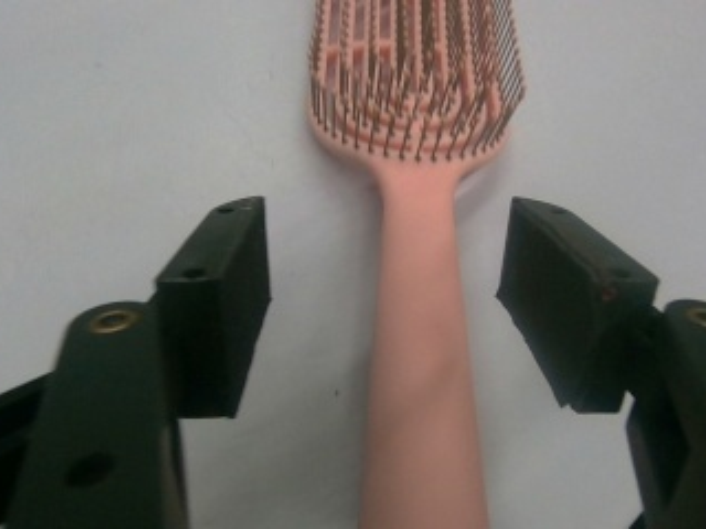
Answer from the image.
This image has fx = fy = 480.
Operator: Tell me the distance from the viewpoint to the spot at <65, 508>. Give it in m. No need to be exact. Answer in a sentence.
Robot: The z-distance from the camera to the spot at <65, 508> is 0.05 m.
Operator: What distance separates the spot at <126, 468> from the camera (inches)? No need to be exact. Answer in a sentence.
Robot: From the lens, the spot at <126, 468> is about 2 in away.
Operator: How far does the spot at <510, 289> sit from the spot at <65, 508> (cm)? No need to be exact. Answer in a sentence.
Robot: The real-world distance between the spot at <65, 508> and the spot at <510, 289> is approximately 9 cm.
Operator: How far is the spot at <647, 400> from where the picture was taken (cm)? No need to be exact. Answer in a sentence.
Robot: The spot at <647, 400> has a depth from the camera of 7 cm.
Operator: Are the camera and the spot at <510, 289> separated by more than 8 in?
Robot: No.
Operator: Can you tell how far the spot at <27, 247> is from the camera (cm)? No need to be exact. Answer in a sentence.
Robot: The estimated depth of the spot at <27, 247> from the camera is 15 cm.
